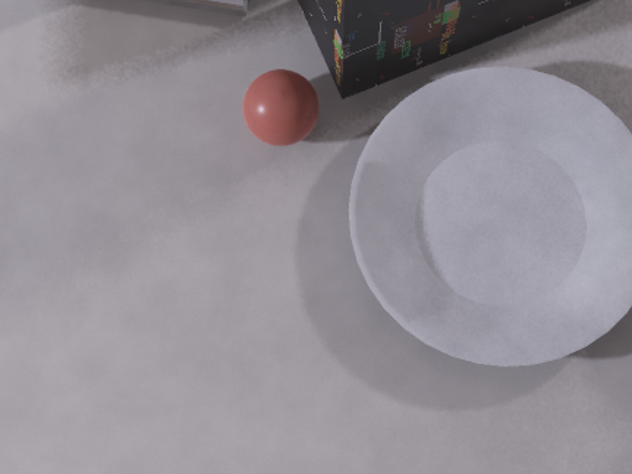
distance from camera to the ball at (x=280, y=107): 83.1 centimeters
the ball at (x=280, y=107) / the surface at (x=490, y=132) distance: 11.4 centimeters
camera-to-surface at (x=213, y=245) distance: 85.3 centimeters
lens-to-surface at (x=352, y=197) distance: 83.5 centimeters
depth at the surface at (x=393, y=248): 84.0 centimeters
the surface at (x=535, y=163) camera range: 85.8 centimeters
